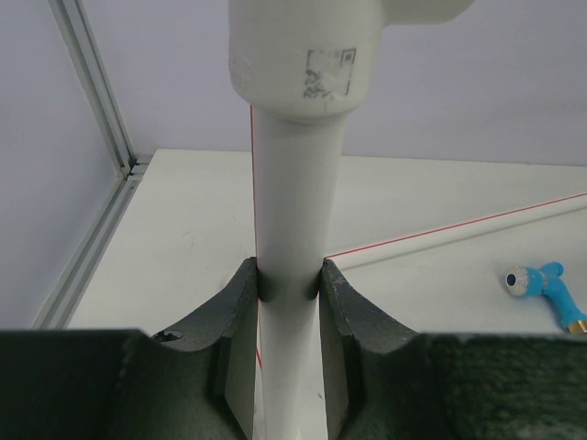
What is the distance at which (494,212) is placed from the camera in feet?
1.851

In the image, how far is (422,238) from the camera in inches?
19.85

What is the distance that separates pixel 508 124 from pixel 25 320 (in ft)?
2.537

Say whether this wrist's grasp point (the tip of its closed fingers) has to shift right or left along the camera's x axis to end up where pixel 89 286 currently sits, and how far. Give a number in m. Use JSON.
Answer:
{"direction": "left", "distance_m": 0.257}

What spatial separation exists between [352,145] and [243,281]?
56.3cm

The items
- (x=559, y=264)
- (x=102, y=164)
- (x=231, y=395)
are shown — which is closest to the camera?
(x=231, y=395)

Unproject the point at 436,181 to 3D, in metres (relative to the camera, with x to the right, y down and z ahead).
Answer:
(0.241, -0.076, 0.614)

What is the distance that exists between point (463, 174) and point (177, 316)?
1.711ft

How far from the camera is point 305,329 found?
14.7 cm

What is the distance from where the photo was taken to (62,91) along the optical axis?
0.500 metres

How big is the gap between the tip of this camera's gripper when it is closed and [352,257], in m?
0.345

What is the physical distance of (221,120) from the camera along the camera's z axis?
24.15 inches

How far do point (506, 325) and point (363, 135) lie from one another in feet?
1.207

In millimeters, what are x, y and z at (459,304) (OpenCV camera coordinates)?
(204, 98, 445)

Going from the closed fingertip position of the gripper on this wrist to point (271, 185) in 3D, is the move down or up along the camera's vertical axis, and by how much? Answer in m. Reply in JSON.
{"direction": "up", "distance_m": 0.027}

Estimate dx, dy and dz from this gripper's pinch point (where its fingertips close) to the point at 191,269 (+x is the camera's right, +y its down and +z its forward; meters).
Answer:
(-0.135, 0.041, 0.321)

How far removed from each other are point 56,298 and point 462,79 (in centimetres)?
67.1

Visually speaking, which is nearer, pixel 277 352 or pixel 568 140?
pixel 277 352

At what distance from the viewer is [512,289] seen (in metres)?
0.449

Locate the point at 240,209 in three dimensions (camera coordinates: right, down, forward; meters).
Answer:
(-0.084, -0.025, 0.553)

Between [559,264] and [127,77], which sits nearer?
[559,264]

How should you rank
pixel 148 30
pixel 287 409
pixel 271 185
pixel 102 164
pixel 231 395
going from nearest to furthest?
pixel 231 395, pixel 271 185, pixel 287 409, pixel 148 30, pixel 102 164

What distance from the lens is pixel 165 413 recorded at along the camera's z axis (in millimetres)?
45

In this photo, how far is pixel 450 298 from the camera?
45.1 centimetres

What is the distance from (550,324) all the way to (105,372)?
52.3 centimetres

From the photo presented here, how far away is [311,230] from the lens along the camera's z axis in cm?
10.5

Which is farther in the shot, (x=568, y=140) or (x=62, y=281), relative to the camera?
(x=568, y=140)
